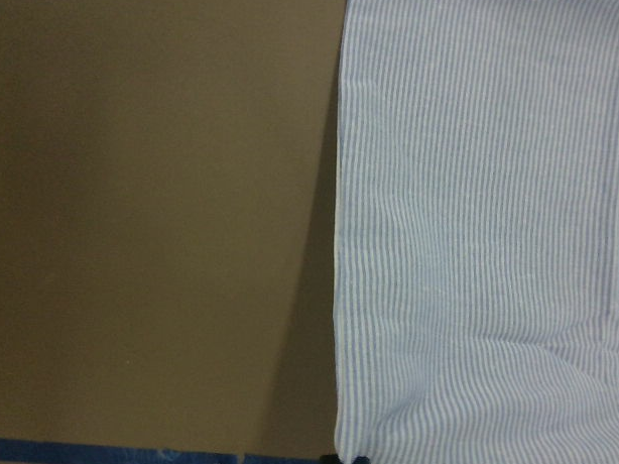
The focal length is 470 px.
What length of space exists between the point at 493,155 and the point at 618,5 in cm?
9.4

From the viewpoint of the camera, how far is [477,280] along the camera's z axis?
0.215 metres

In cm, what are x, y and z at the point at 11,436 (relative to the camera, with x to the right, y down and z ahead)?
(-13.0, 8.9, 20.4)

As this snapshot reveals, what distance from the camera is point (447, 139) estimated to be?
0.705ft

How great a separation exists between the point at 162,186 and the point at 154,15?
0.077 metres

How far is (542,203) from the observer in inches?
8.49

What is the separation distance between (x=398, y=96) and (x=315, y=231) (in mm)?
73

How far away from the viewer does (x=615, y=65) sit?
217mm

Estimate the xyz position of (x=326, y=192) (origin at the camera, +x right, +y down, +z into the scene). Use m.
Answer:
(0.008, -0.018, 0.213)

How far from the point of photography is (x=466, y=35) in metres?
0.216

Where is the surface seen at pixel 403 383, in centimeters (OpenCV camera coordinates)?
(3.8, 6.2, 19.1)

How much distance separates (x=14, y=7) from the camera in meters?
0.208

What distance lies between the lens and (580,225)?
21.6 cm

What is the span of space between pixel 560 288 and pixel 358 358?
0.104 m

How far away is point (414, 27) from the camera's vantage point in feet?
0.705

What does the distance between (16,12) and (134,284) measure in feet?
0.434

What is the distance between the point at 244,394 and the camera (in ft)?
0.689

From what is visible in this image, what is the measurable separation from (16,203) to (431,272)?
18.7 centimetres
